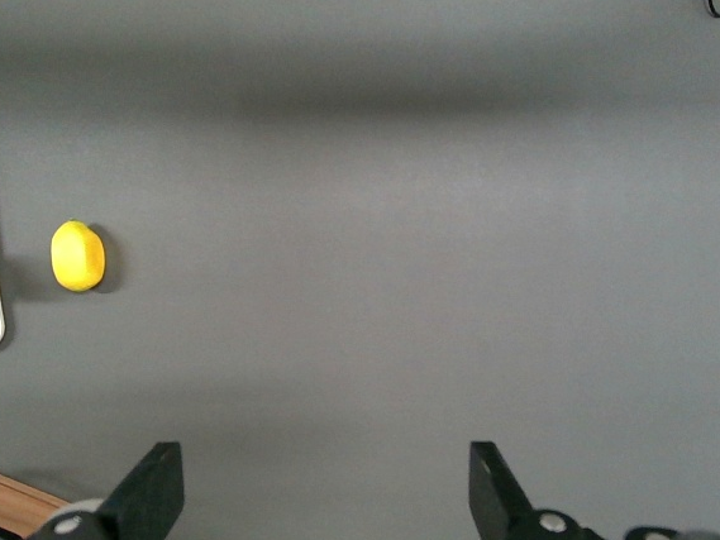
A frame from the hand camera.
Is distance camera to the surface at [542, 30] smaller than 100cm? yes
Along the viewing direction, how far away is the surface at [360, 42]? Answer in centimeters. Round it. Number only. 56
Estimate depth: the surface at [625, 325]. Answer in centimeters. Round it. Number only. 61
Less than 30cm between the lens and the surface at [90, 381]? no
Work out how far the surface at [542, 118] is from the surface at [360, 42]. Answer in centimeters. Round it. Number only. 22
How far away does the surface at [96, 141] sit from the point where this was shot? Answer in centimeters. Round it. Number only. 57
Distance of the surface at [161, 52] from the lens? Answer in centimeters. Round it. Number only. 56
